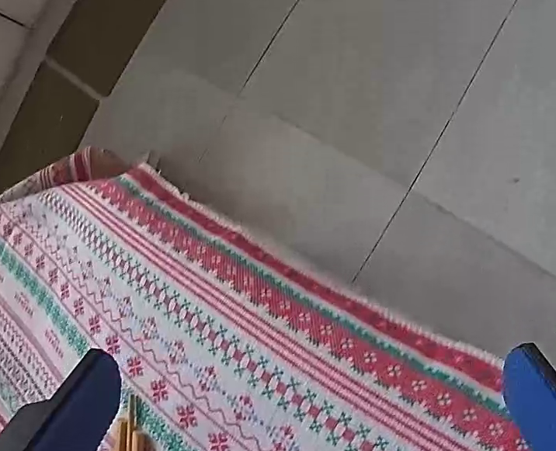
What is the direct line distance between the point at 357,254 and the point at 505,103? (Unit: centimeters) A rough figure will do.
23 cm
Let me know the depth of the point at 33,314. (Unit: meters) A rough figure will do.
0.41 m
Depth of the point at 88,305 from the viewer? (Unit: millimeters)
354 mm
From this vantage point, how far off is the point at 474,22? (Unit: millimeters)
488 mm
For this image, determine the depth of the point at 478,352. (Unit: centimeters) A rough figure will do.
23 cm
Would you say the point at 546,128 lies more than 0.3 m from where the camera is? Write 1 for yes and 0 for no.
1
